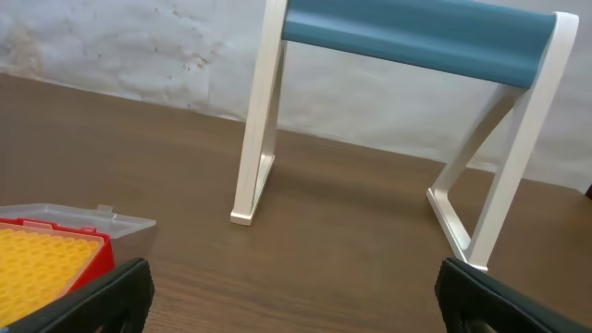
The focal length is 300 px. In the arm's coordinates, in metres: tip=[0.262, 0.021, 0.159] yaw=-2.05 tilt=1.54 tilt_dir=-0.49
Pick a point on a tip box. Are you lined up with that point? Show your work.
Tip box: at (46, 254)
Spot straight below the gripper: below the image
Error right in the image ≈ -0.163 m
Error up in the image ≈ 0.082 m
Image right, in the arm's axes = (cos(yaw), sin(yaw)) = (cos(-2.05), sin(-2.05)) = (-0.461, -0.887)
Image up, in the arm's axes = (-sin(yaw), cos(yaw)) = (0.887, -0.461)
Move = error right × image right + error up × image up = -0.163 × (-0.461, -0.887) + 0.082 × (0.887, -0.461) = (0.148, 0.107) m
Goal = tip + move = (0.262, 0.021) + (0.148, 0.107) = (0.410, 0.128) m
Distance to move = √(0.148² + 0.107²) = 0.183 m
Lined up (within 0.02 m)? 0.183 ≥ 0.02, so no
